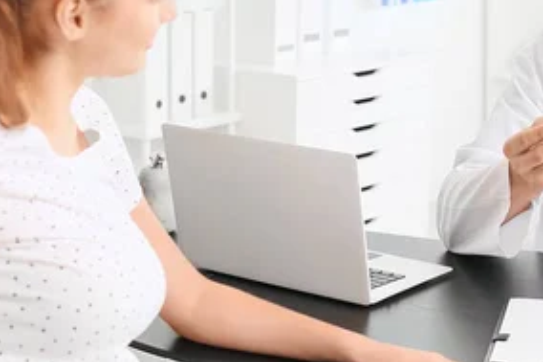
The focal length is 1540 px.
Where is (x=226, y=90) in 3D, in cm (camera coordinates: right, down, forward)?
(-13, -25, 432)

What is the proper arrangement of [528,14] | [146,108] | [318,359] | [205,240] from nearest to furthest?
[318,359], [205,240], [146,108], [528,14]

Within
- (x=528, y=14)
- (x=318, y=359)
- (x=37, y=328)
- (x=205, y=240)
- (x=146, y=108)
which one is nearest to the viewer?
(x=37, y=328)

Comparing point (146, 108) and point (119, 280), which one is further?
point (146, 108)

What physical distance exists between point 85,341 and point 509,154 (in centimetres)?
97

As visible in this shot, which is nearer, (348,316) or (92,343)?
(92,343)

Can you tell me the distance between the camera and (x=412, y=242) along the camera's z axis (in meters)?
2.33

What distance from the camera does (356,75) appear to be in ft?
14.7

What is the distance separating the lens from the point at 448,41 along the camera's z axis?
5441 mm

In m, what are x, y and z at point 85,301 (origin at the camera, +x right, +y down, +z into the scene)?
(-0.17, 0.11, 1.44)

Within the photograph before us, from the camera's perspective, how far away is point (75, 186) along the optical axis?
1.49 m

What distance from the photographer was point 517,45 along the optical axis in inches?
222

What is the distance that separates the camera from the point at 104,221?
1496mm

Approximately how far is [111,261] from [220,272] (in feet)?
2.22

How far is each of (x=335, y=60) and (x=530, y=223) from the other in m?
2.23

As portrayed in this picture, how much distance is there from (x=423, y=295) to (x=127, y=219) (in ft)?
1.99

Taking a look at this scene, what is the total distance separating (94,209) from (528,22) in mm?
4371

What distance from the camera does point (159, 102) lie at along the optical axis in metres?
3.88

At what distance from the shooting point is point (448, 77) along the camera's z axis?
5.47 m

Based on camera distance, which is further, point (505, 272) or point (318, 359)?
point (505, 272)

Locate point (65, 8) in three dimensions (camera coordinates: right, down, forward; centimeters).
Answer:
(-20, -16, 147)

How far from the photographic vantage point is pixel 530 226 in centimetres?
240

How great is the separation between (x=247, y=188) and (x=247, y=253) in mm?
100
